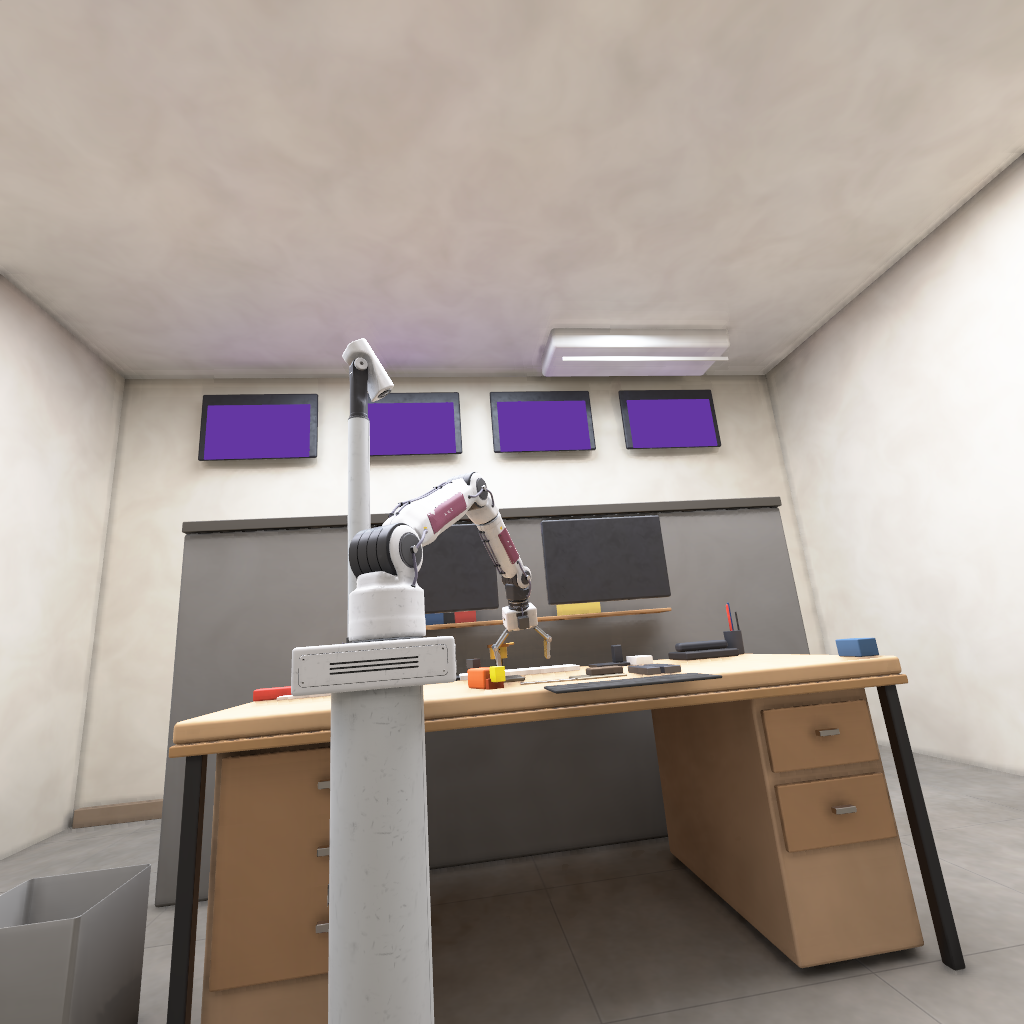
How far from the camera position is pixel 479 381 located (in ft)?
13.877

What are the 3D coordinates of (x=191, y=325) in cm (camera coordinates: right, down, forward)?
(-206.2, -120.0, 332.6)

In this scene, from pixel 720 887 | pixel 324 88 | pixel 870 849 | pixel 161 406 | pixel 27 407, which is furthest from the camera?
pixel 161 406

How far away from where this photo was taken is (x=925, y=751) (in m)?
3.205

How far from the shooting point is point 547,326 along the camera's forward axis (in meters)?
3.637

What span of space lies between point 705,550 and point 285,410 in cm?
308.4

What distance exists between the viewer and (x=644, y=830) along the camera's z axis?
2.228 m

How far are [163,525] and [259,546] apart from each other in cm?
185.2

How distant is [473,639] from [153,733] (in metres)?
2.471

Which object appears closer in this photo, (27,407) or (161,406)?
(27,407)

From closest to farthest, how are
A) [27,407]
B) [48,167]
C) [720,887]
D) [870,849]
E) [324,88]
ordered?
[870,849]
[720,887]
[324,88]
[48,167]
[27,407]

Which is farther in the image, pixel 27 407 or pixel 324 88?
pixel 27 407

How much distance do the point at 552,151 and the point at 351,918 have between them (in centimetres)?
277.3

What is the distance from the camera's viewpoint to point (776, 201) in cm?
271.7

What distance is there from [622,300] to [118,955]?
369.2 centimetres

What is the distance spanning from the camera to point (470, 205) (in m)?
2.591

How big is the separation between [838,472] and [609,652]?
257.7 centimetres

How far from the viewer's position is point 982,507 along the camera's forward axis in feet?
9.208

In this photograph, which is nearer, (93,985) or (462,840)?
(93,985)

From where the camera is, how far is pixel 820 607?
13.265 ft

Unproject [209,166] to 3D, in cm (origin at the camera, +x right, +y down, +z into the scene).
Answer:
(-133.5, -152.5, 228.2)

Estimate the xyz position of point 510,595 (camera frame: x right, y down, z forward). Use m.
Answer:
(-0.005, 0.252, 1.562)

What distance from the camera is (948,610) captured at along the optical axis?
3020mm
